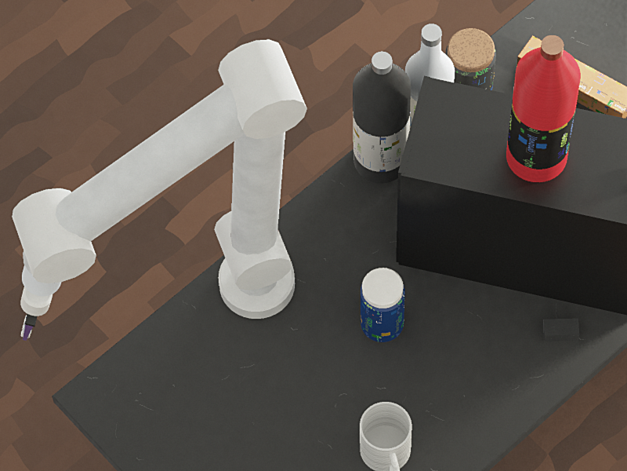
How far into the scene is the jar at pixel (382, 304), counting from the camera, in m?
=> 3.32 m
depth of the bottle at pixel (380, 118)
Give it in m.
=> 3.37 m
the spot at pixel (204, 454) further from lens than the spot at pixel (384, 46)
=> no
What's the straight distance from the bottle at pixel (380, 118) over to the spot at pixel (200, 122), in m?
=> 0.49 m
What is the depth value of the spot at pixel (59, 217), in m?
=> 3.02 m
